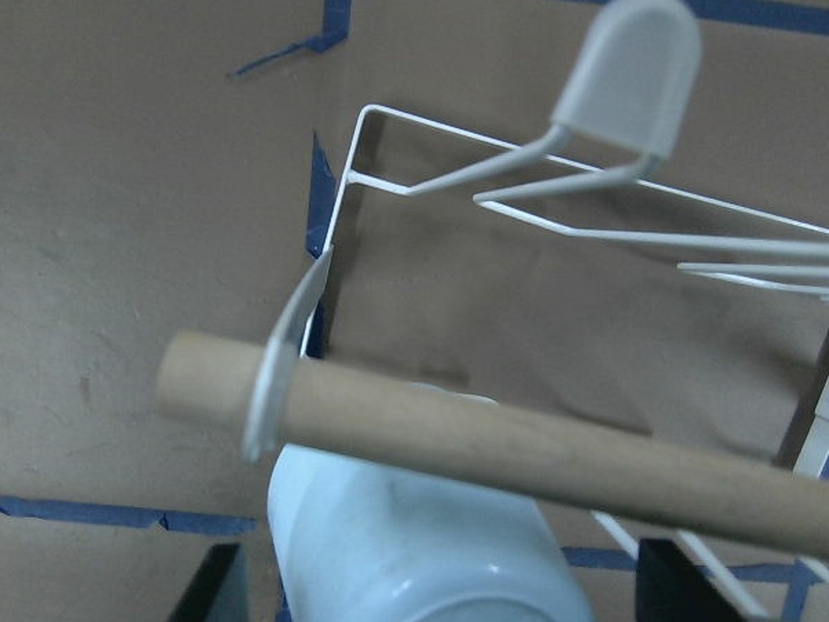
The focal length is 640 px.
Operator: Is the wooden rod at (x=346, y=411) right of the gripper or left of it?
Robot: left
